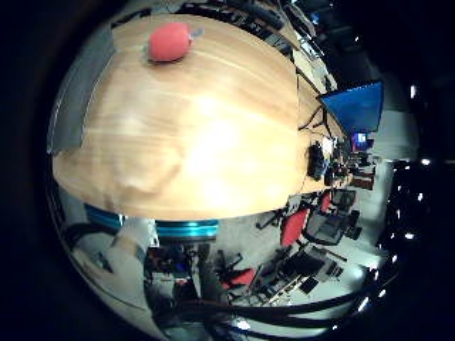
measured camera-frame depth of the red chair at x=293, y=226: 91.3 cm.
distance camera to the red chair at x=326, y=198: 138.3 cm.
